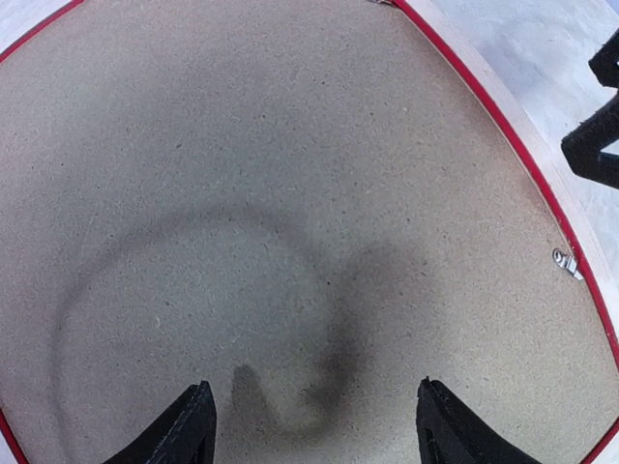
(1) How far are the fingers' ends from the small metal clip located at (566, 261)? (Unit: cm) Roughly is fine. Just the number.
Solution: 14
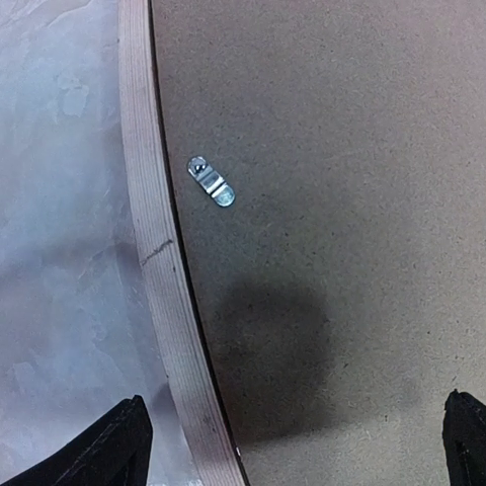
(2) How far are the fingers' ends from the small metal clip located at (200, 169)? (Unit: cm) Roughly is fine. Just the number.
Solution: 10
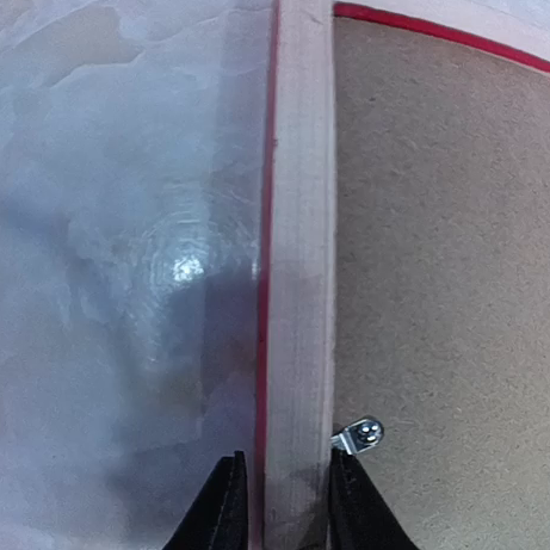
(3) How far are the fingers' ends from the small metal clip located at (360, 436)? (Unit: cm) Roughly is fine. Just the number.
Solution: 2
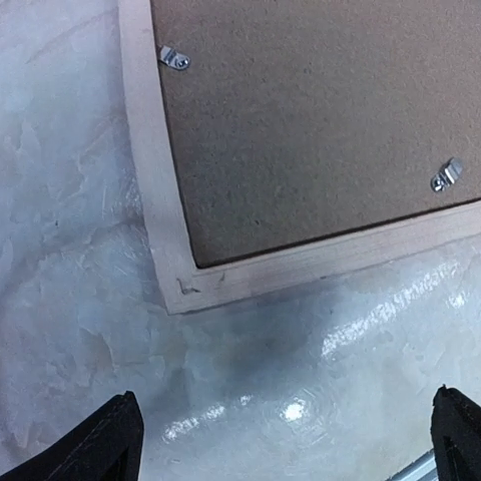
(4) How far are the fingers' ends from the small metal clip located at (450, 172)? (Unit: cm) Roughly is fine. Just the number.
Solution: 14
